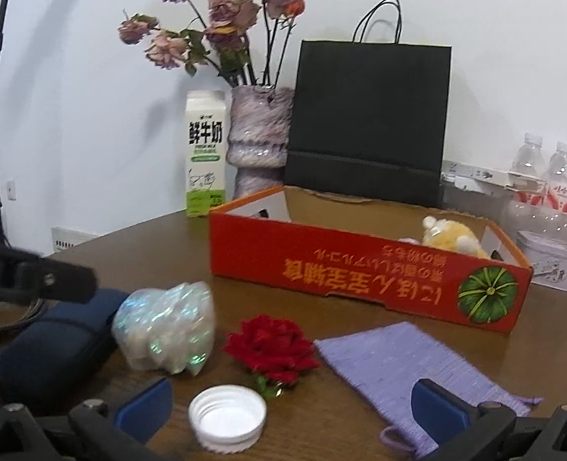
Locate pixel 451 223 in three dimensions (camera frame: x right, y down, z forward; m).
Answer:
(0.161, -0.012, 0.330)

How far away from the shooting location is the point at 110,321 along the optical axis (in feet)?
0.814

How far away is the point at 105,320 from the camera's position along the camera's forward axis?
0.802ft

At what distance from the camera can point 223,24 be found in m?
0.514

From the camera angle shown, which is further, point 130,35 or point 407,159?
point 130,35

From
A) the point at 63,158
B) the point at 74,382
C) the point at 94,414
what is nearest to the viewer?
the point at 94,414

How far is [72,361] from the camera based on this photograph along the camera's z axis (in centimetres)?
20.0

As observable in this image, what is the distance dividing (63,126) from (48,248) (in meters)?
0.495

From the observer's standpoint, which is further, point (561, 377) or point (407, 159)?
point (407, 159)

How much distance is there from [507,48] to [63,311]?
74.4 cm

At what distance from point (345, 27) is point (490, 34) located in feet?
0.896

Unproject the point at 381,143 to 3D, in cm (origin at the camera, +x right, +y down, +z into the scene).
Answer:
(15.0, -13.9, 55.1)

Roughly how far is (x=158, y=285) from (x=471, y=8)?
2.260 ft

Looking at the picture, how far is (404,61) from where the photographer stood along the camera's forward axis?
20.02 inches

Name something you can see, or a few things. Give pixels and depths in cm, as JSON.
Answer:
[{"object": "tin", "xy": [550, 259], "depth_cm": 43.7}, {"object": "open red cardboard box", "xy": [367, 279], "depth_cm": 34.0}, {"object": "plush toy", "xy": [453, 237], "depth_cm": 31.8}, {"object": "shiny bag", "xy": [166, 329], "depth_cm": 20.5}, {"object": "red flower", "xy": [271, 348], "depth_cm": 22.1}, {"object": "white bottle cap", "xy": [227, 416], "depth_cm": 17.3}]

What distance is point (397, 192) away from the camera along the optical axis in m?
0.553

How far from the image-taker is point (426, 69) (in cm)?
49.2

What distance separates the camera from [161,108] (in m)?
0.868
